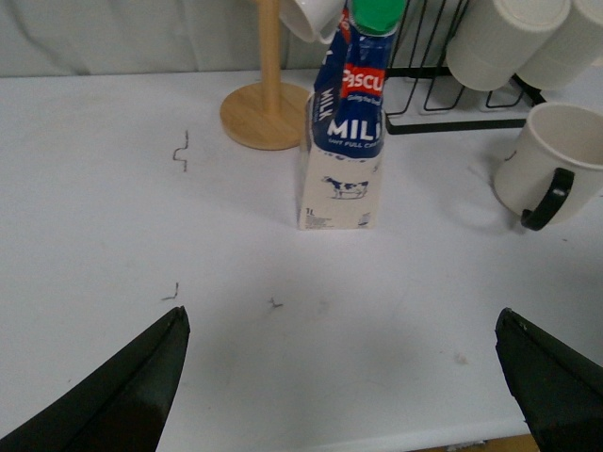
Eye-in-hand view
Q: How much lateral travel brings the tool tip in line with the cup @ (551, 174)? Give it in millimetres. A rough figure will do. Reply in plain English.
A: 213 millimeters right to line up with the cup @ (551, 174).
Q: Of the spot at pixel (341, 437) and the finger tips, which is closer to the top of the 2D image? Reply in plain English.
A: The finger tips are nearer the top of the 2D image than the spot at pixel (341, 437).
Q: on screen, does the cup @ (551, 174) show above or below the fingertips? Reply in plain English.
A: In the frame, the cup @ (551, 174) is above the fingertips.
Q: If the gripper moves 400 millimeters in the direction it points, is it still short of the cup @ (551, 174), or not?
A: No.
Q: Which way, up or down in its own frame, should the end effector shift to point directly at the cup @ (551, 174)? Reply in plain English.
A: In the gripper frame, pointing straight at the cup @ (551, 174) requires the gripper to move down.
